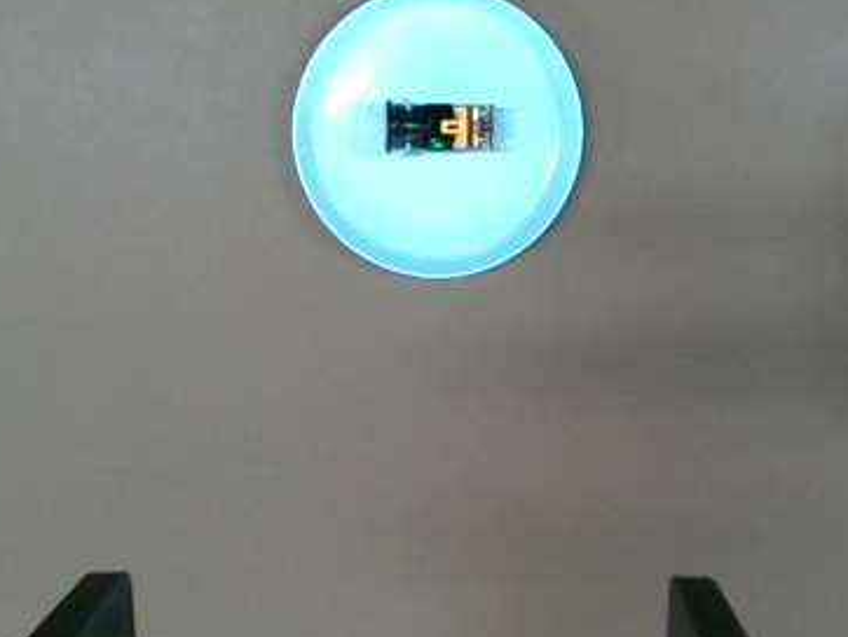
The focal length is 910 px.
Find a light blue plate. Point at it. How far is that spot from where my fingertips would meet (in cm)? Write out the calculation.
Where the fingertips would meet: at (400, 627), depth ≈ 16.4 cm
Light blue plate: at (420, 214), depth ≈ 60.2 cm
Forward = object depth - fingertip depth = 60.2 - 16.4 = 43.8 cm
Right of the fingertips ≈ -1.4 cm
Down from the fingertips ≈ -10.8 cm
Distance = √(forward² + right² + down²) = √(43.8² + (-1.4)² + (-10.8)²) = 45.1 cm
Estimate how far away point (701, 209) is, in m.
0.608
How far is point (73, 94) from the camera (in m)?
0.594
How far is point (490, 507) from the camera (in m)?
0.640
